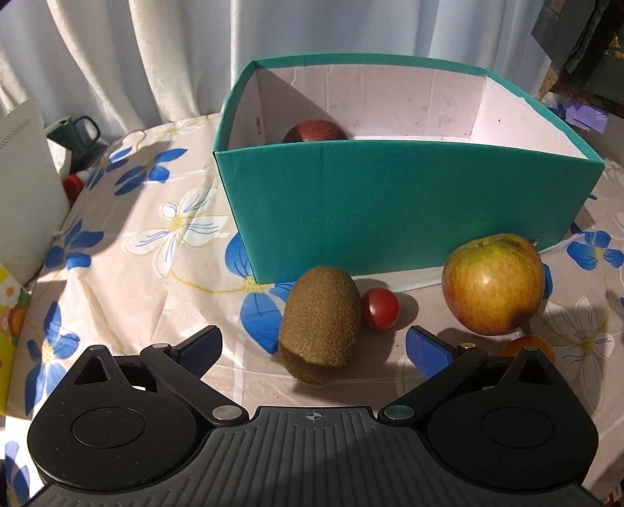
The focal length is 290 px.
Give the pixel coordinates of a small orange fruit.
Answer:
[527, 341]

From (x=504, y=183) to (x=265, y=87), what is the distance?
0.832ft

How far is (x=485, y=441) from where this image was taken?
4.6cm

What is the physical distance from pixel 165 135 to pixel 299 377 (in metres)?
0.41

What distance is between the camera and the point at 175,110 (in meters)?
0.39

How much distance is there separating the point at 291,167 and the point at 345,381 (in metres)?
0.12

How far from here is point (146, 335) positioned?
184 mm

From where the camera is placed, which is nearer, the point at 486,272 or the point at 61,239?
the point at 486,272

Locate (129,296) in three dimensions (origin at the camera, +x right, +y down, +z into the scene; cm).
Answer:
(-15.0, 3.3, 20.5)

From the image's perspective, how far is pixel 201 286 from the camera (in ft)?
0.68

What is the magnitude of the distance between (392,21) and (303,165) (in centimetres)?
42.3

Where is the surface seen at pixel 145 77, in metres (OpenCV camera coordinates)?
(-0.263, -0.284, 0.340)

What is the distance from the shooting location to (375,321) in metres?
0.17

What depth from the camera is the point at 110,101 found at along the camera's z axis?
33.3 cm

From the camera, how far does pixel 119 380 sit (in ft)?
0.21

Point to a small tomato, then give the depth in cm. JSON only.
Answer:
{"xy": [380, 309], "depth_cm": 17.1}

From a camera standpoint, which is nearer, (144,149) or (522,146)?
(522,146)

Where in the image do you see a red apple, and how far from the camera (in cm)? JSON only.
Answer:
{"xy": [316, 131], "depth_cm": 21.5}

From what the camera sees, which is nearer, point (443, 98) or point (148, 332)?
point (148, 332)

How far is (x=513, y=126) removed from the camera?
24.6cm
